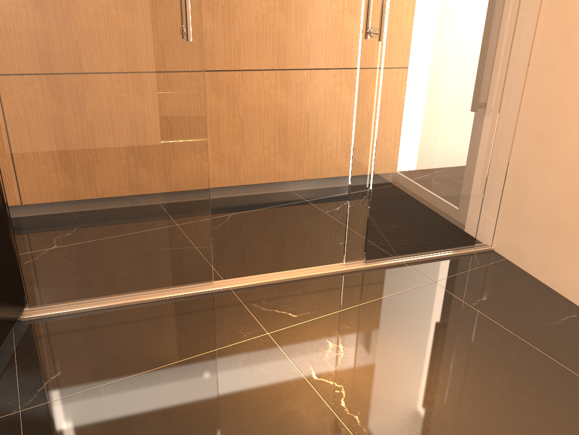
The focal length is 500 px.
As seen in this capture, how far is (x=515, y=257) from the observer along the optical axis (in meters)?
2.91

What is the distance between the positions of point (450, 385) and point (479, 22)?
1720mm

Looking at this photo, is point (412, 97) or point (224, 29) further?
point (224, 29)

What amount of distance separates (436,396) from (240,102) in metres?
2.35

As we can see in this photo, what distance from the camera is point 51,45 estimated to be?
195 centimetres

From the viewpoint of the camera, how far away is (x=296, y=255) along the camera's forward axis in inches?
116

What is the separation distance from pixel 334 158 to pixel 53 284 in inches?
89.6

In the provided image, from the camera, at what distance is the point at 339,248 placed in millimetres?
3059

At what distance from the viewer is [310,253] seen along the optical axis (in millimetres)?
2988

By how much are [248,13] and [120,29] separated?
1.47 metres

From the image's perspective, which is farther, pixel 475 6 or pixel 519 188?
pixel 519 188

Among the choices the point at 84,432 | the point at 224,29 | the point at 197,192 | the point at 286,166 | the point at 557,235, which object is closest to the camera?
the point at 84,432

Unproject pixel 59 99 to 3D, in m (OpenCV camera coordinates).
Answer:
(-0.94, -0.48, 2.04)

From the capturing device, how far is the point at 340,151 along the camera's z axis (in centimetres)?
390

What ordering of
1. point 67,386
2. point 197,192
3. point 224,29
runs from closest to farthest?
point 67,386, point 197,192, point 224,29

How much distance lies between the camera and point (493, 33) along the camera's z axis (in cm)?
252

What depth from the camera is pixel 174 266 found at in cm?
249

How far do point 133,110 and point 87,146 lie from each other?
0.81ft

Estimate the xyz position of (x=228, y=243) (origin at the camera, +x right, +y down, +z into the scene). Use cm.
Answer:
(-37, 16, 308)

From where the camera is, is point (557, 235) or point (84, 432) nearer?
point (84, 432)

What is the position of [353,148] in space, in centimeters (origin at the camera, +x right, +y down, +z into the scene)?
(33, -35, 255)

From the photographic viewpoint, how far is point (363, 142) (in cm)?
255

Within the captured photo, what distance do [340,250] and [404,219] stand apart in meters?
0.45
